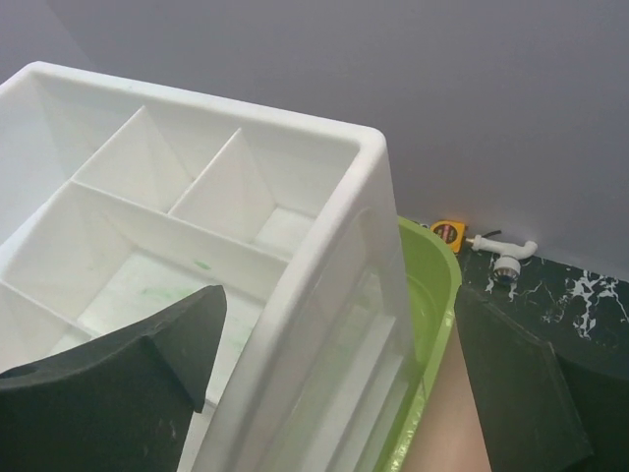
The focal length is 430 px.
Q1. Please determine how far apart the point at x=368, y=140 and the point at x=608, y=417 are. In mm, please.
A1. 132 mm

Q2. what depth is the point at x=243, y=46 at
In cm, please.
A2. 62.4 cm

